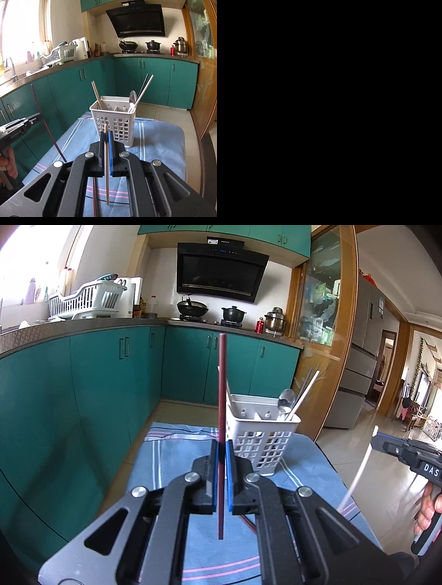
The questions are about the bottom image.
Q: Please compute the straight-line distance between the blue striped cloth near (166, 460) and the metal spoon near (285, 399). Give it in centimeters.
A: Roughly 29.5 cm in a straight line.
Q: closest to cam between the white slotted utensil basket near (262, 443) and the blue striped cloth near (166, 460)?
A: Going with the white slotted utensil basket.
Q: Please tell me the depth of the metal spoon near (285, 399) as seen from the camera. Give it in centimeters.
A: Looks like 33.9 cm.
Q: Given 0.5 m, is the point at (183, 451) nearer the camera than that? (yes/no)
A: yes
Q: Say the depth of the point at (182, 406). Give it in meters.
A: I'd say 1.577 m.
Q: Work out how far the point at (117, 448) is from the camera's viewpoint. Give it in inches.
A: About 28.9 in.
